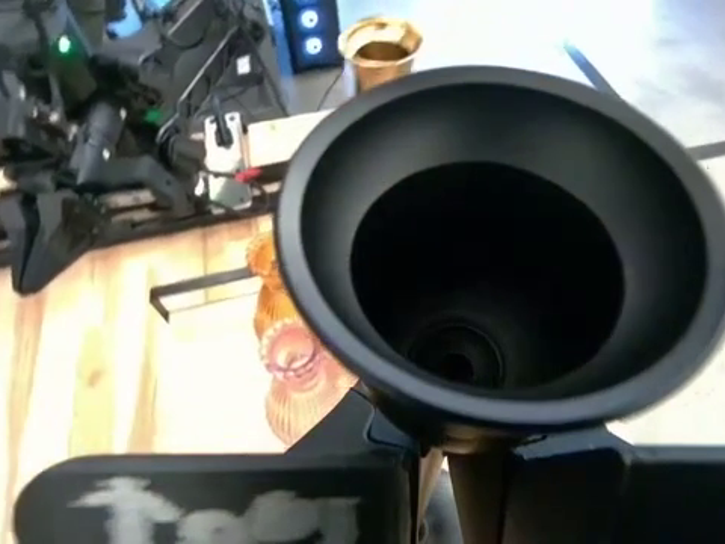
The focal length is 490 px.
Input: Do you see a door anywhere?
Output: Nope
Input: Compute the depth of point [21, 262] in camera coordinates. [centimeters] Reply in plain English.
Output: 38.7 centimetres or so.
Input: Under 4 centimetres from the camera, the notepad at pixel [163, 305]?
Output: I can't find the notepad in this picture.
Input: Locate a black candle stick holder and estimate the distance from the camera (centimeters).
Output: [499, 257], 9.6 centimetres
